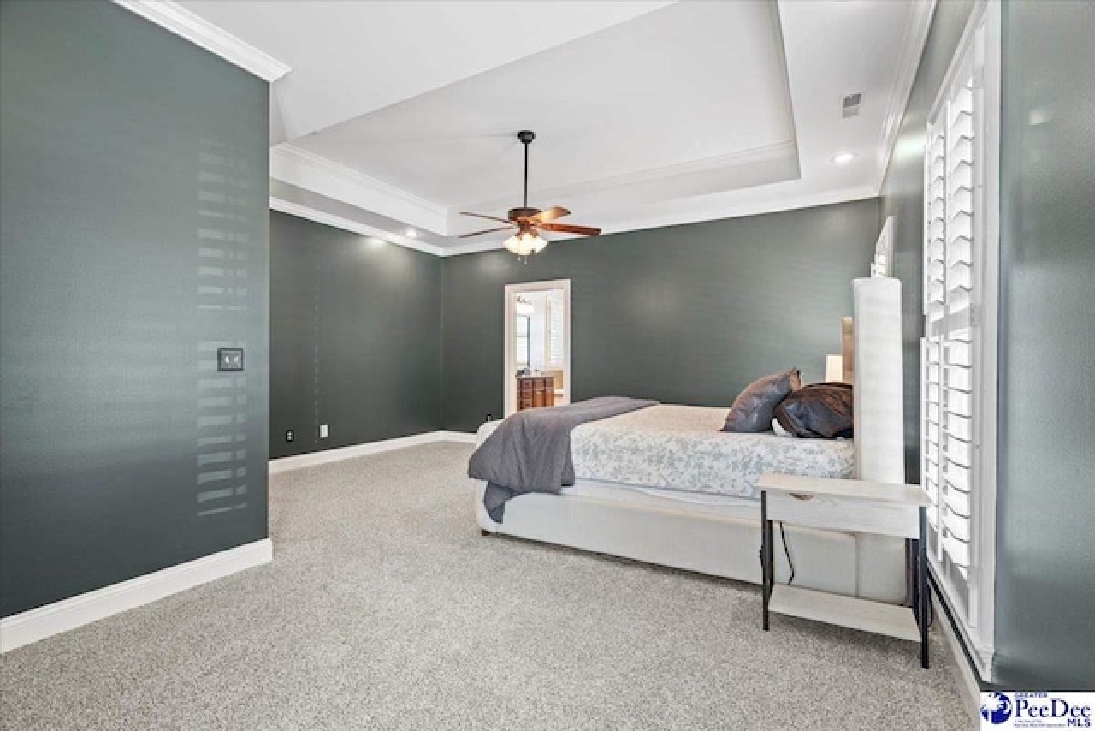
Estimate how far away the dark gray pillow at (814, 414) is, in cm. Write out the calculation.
Endpoints: (775, 410), (853, 410)
Actual size ≈ 38.4 cm
Size in the image = 853 - 775 = 78 px
Focal length ≈ 540 px
Depth = focal length · actual size / size in the image = 540 · 38.4 / 78 = 265.8 cm
